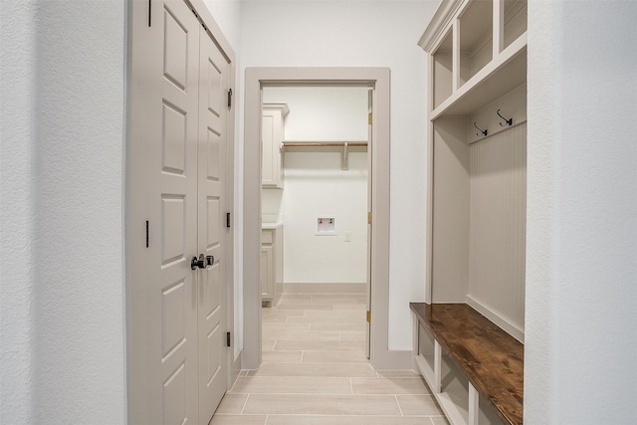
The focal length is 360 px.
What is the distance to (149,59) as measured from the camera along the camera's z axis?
1.20 m

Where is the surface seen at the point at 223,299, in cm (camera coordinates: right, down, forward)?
(-57, 52, 213)

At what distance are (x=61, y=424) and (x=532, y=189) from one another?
126cm

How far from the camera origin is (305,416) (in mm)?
1975

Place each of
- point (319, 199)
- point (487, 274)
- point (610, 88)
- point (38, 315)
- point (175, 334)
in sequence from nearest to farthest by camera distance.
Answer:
point (38, 315), point (610, 88), point (175, 334), point (487, 274), point (319, 199)

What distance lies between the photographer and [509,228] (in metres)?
1.92

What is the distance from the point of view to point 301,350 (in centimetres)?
285

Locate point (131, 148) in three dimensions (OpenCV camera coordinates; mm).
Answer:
(-563, -192, 1082)

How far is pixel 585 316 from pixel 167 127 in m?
1.44

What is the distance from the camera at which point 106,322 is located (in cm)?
96

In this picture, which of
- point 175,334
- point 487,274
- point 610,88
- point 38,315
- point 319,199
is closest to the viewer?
point 38,315

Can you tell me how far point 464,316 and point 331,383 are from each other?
0.95m

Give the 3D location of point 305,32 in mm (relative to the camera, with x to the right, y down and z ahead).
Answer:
(-95, -1277, 2541)

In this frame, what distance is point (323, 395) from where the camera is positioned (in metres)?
2.19

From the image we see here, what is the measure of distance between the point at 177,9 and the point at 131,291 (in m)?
1.11

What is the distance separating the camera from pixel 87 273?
87 cm

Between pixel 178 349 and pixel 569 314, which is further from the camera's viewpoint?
pixel 178 349

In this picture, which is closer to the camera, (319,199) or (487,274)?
(487,274)

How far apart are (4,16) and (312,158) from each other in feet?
12.7

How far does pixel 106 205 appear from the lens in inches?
37.5

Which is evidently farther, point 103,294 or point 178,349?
point 178,349

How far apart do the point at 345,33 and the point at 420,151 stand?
39.0 inches

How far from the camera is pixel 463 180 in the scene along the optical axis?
2447 millimetres
